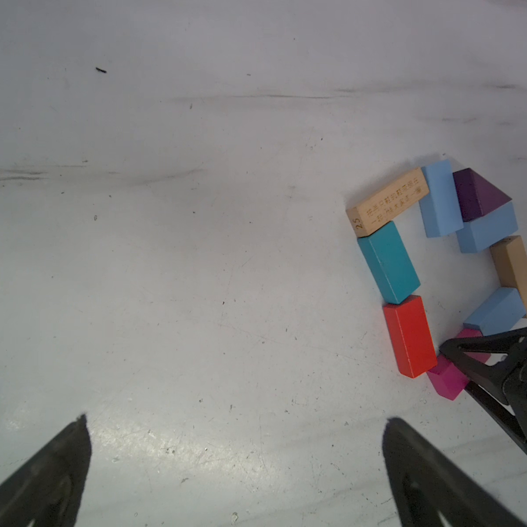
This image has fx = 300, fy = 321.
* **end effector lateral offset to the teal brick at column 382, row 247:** right: 130 millimeters
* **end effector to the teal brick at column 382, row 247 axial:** 157 millimeters
